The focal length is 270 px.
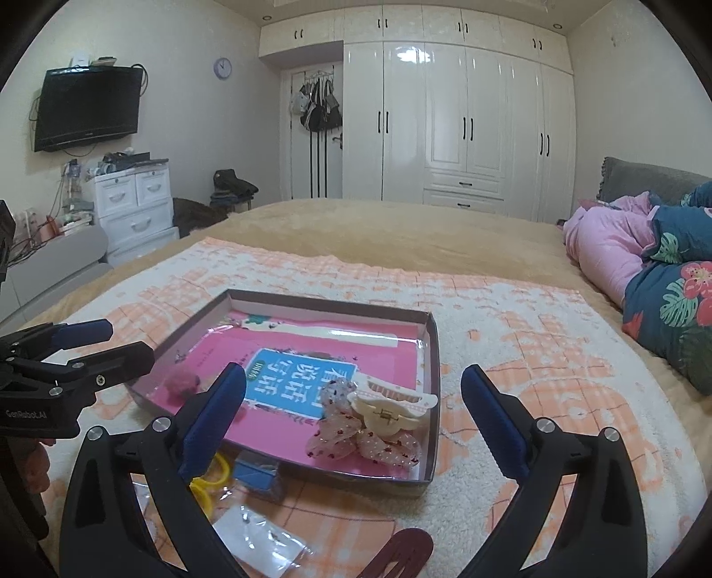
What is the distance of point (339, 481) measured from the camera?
6.34 inches

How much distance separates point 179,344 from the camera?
29.0 cm

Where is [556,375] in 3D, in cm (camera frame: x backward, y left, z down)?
(-26.1, -25.5, 10.5)

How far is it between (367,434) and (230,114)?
2878mm

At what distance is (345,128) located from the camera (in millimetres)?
2319

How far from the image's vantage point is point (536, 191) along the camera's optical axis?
206.3cm

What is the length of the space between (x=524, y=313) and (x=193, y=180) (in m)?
2.412

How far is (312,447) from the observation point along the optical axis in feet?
0.568

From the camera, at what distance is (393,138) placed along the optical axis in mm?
2262

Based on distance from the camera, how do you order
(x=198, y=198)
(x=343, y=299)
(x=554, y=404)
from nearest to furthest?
(x=554, y=404)
(x=343, y=299)
(x=198, y=198)

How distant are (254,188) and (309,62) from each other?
1853 mm

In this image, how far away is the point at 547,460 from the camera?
0.048 m

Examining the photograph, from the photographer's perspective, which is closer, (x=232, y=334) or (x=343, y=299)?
(x=232, y=334)

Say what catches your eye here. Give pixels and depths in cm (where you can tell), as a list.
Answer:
- sheer dotted bow (343, 434): 17.9 cm
- bed (475, 344): 32.8 cm
- dark red hair clip (401, 556)

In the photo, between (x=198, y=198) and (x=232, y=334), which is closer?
(x=232, y=334)

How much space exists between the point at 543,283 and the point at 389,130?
226.8 centimetres

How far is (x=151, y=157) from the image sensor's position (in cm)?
137.8

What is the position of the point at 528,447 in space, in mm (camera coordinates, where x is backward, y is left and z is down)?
(-58, -51, 45)
